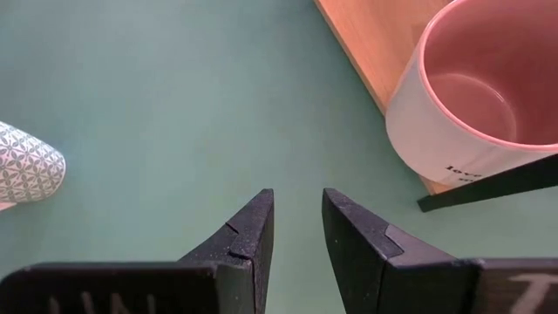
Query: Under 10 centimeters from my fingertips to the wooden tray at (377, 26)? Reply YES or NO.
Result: NO
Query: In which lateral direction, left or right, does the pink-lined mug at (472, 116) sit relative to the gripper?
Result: right
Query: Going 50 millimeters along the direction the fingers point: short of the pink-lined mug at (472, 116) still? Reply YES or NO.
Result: YES
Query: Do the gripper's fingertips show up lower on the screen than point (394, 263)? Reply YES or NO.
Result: NO
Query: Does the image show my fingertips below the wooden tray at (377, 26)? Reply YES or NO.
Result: YES
